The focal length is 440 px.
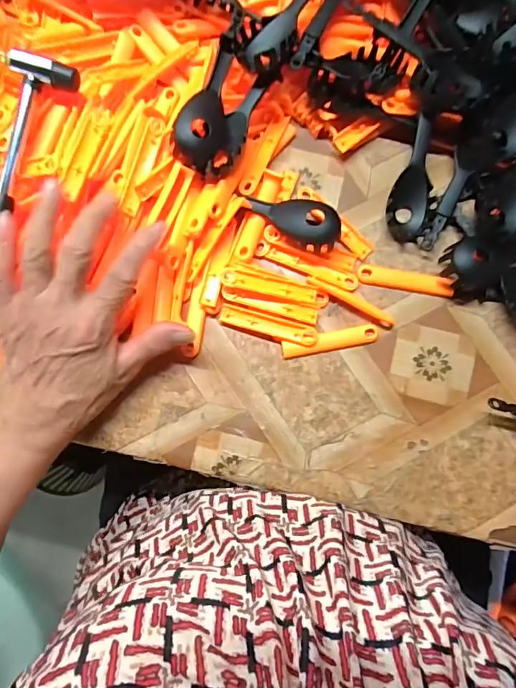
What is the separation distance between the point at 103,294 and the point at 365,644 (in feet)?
0.819

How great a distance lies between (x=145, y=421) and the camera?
33.4 centimetres

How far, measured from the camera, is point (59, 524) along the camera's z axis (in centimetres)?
111.4

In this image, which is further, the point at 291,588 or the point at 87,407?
the point at 87,407

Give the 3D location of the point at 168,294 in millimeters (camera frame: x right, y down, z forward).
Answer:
(-70, -39, 339)

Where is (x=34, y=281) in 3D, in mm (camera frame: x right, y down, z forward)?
(-147, -41, 286)

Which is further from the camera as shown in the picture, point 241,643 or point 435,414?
point 435,414

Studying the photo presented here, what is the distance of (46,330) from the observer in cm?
28.4

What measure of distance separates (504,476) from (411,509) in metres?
0.079

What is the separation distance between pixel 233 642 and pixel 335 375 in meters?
0.197

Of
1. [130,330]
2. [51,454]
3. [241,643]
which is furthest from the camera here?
[130,330]

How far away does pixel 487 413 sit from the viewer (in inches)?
13.31

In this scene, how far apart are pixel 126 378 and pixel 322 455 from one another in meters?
0.158

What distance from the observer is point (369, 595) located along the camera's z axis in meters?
0.243

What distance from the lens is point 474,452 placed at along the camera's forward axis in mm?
337

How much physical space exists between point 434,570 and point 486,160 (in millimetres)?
304

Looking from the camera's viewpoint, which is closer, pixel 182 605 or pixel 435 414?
pixel 182 605

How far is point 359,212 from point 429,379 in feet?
0.479

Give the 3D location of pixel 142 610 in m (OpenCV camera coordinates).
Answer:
(-0.055, 0.127, 0.208)

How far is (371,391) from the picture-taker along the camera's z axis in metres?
0.341

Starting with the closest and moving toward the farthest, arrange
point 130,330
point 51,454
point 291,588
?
1. point 291,588
2. point 51,454
3. point 130,330

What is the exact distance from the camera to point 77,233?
28.4cm

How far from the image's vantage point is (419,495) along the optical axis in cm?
33.4
